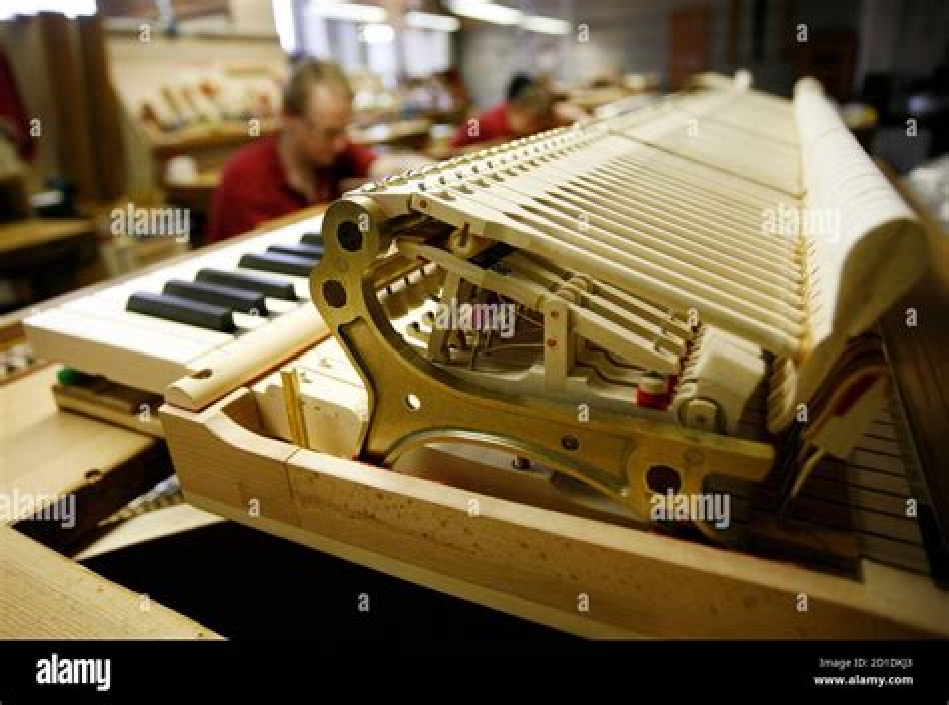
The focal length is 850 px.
The 3D distance between the piano key seen at (141, 323) and the black piano key seen at (183, 311) comes to 32 millimeters.
Along the camera's viewing axis, the black piano key seen at (183, 311) is 648 millimeters out.
